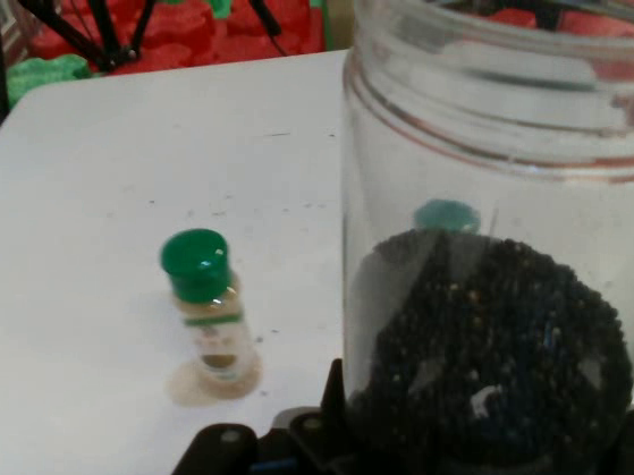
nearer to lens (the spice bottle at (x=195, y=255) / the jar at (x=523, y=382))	the jar
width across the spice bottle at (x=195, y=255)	3.2 centimeters
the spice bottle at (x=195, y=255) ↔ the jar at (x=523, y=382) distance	25.9 centimeters
